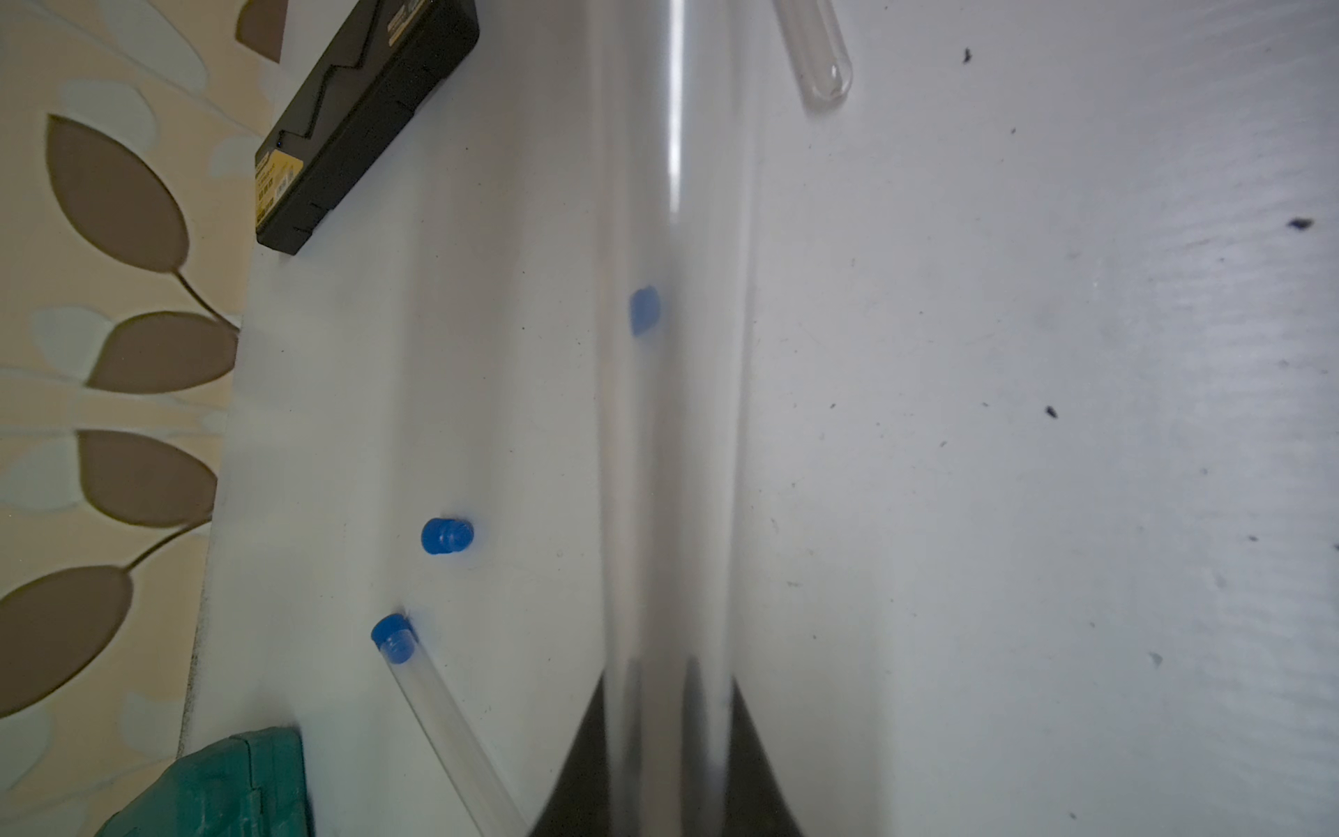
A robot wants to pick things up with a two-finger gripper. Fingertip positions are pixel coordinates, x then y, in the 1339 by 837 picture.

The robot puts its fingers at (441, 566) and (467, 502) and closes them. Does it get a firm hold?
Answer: Yes

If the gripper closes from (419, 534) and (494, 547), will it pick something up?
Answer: Yes

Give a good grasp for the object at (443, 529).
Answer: [[451, 577], [458, 496]]

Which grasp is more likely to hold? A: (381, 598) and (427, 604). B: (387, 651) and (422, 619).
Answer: B

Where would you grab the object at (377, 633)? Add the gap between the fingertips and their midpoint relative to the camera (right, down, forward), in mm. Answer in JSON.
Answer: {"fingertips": [[389, 691], [425, 587]], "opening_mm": 57, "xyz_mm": [-134, 106, 239]}

